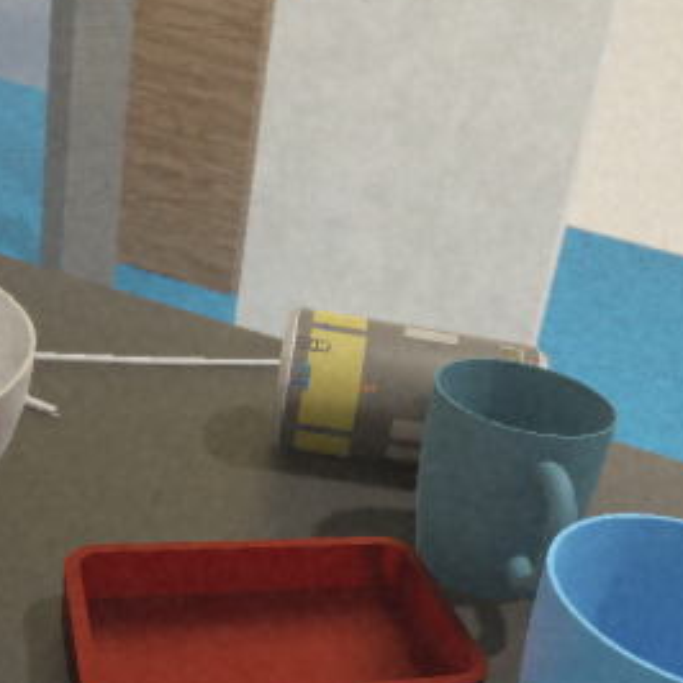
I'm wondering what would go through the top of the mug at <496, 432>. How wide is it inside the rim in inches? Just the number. 2.8
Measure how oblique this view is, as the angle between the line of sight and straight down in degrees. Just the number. 70
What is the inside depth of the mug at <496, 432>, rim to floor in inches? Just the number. 2.9
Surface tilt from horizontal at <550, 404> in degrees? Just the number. 89
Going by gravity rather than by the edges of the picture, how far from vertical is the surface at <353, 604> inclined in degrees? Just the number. 90
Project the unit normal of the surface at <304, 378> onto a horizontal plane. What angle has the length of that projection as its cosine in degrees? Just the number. 23
